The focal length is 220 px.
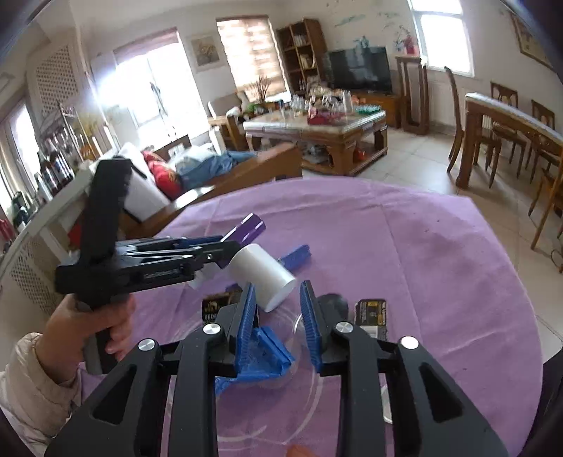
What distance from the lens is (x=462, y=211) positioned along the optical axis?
0.216 metres

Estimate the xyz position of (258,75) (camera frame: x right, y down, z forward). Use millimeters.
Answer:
(-383, -3191, 3413)

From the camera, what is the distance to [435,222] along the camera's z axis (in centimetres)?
21.9

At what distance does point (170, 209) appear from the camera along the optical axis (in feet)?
2.774

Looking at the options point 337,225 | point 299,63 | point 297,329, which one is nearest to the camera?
point 297,329

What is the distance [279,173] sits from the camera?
1.053 metres

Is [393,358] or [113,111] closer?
[393,358]

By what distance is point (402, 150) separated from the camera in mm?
2051

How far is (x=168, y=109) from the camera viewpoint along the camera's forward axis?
2.876 metres

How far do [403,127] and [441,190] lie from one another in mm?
1692

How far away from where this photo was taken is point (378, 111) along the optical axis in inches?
67.33

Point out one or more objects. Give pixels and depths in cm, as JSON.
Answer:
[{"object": "white cup", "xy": [264, 276], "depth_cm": 18.1}, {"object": "dark wrapper", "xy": [370, 313], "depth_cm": 17.0}]

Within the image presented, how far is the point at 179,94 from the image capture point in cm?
284.7

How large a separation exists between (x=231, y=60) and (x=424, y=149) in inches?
140.77

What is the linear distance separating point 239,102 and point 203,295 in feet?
13.449

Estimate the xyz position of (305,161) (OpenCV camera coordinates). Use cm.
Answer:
(27.4, -74.3, 205.3)

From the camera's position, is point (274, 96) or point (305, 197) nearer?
point (305, 197)

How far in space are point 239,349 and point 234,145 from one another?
3260 millimetres
